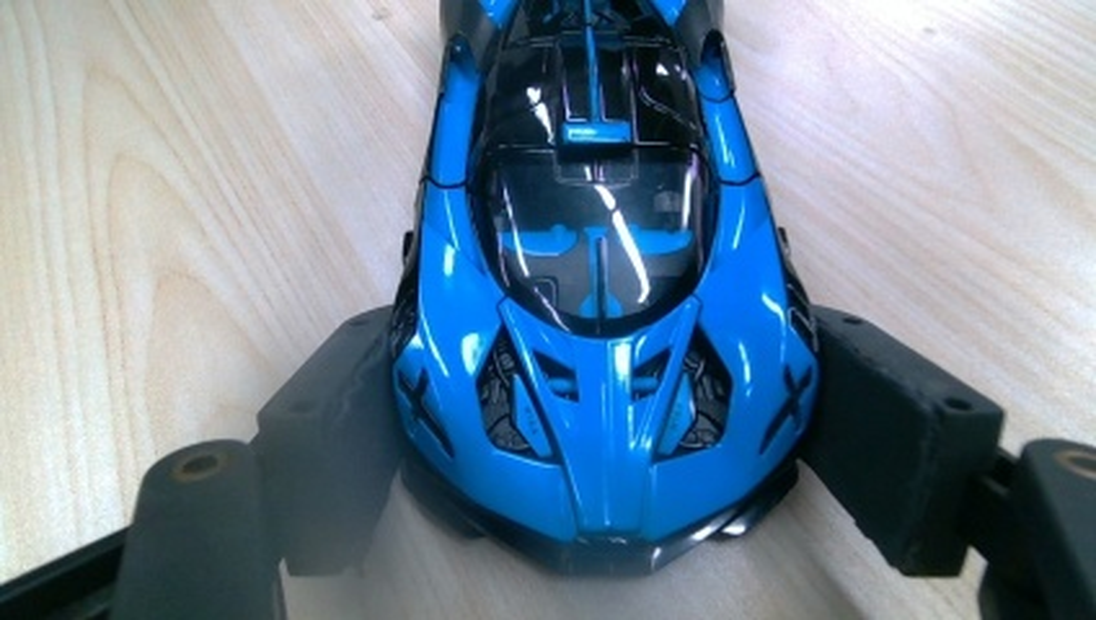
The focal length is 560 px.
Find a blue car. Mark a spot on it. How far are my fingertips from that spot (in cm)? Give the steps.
Where the fingertips would meet: pixel (591, 342), depth ≈ 11.2 cm
Blue car: pixel (603, 342), depth ≈ 8.6 cm
Ahead = object depth - fingertip depth = 8.6 - 11.2 = -2.6 cm
Right of the fingertips ≈ 0.0 cm
Down from the fingertips ≈ -0.1 cm
Distance = sqrt(ahead^2 + right^2 + down^2) = sqrt((-2.6)^2 + 0.0^2 + (-0.1)^2) = 2.6 cm
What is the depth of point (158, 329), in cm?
11.7
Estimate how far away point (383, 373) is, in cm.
7.8
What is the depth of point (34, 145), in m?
0.145
